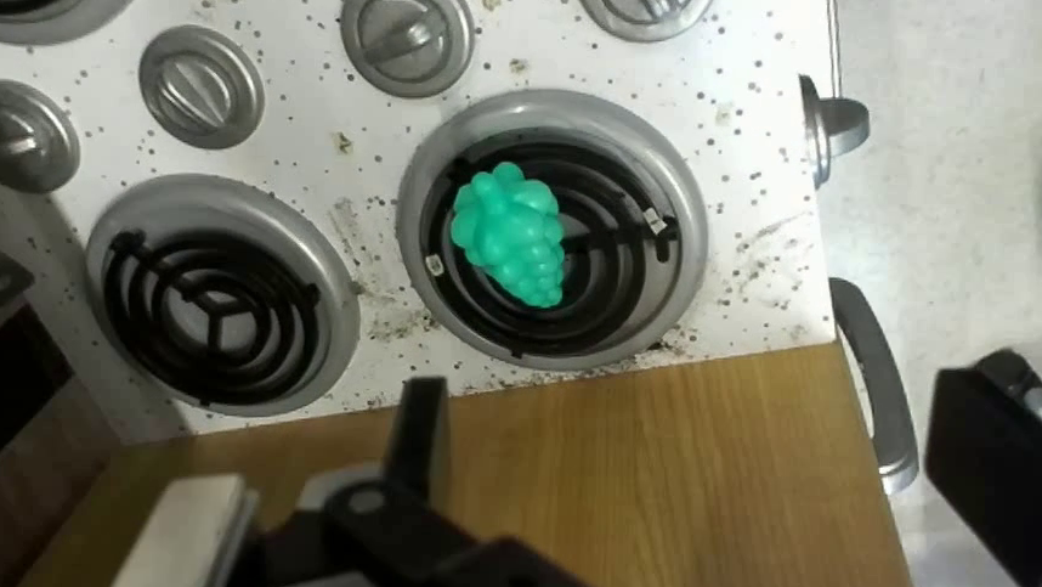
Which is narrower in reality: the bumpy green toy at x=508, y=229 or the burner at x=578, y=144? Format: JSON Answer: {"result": "bumpy green toy"}
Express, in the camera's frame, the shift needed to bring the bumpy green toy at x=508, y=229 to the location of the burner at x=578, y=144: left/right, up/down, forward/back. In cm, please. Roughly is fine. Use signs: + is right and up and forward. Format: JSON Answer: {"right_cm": 3, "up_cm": 4, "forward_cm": 3}
